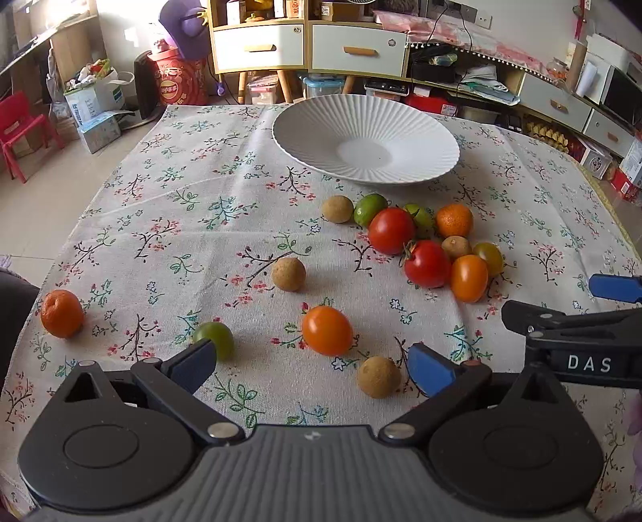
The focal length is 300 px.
### Report the depth difference of the surface at (65, 210) with respect to the surface at (209, 280). No need to be exact.
About 24 inches.

### How far is the surface at (386, 282) to the surface at (65, 210)? No need to be exact.
About 47 inches.

### Which one is deeper in the image, the surface at (202, 225) or the surface at (215, 32)?
The surface at (215, 32).

### Say whether the surface at (269, 237) is located less than 30 inches from the camera that shot this. Write 1 for yes and 0 for no.
1

### how far is it the surface at (269, 237) to the surface at (118, 201)
No need to be exact.
About 8 inches.

### The surface at (386, 282) is how far from the camera? No need to be exact.
About 9 inches.

### Is the surface at (118, 201) at less than 7 inches from the camera? Write 1 for yes and 0 for no.
0

